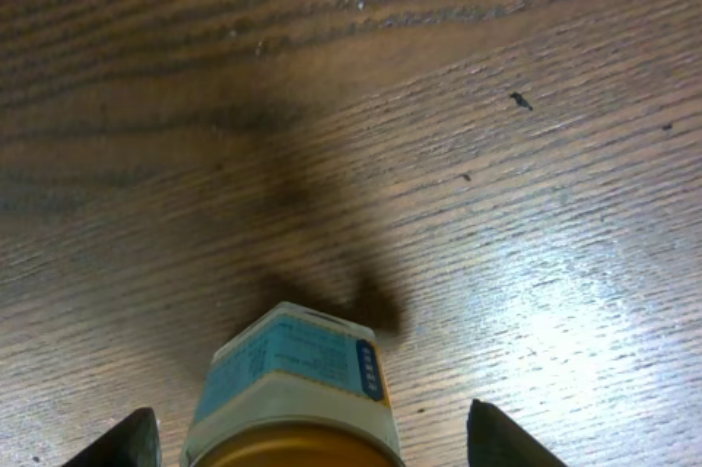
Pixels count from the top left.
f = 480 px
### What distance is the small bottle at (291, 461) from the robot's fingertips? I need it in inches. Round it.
1 in

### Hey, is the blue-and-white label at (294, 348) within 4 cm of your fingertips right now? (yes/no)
Yes

